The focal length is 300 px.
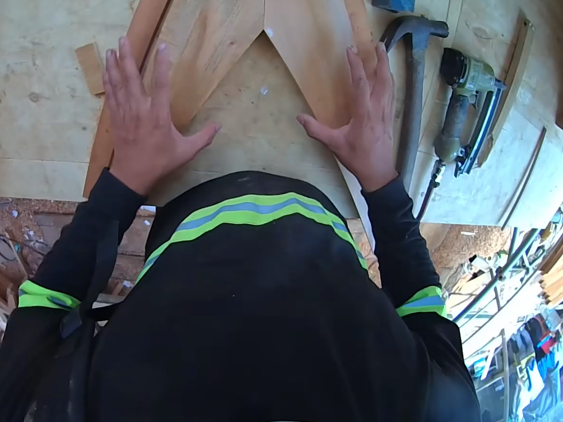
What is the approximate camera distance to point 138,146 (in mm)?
301

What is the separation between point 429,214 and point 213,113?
0.49 metres

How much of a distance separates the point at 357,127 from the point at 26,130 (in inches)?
19.67

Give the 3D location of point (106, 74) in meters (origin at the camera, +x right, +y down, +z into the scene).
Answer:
(-0.201, -0.168, 0.280)

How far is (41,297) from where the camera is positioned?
9.81 inches

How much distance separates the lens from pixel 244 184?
360 millimetres

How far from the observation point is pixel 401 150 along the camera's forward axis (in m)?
0.47

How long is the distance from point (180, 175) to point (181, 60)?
203 millimetres

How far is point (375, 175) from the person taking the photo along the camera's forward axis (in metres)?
0.36

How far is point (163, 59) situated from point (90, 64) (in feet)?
0.43

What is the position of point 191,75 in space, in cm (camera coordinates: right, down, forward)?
(-10.1, -16.5, 31.8)

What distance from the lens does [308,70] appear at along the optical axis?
1.123 feet

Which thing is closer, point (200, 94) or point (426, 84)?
point (200, 94)

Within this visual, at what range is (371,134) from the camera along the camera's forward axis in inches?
13.46

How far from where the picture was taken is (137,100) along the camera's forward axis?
0.933 feet

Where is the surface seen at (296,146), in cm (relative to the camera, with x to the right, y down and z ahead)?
(2.5, -9.9, 45.1)

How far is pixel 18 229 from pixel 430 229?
296.0 cm

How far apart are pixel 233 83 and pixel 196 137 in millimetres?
99

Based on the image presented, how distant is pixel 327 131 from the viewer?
1.192 ft
